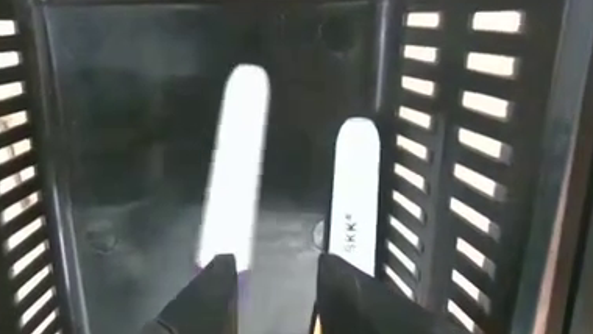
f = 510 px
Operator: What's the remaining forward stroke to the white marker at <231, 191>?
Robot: The forward offset of the white marker at <231, 191> from the gripper's fingertips along the tool axis is 0.03m.
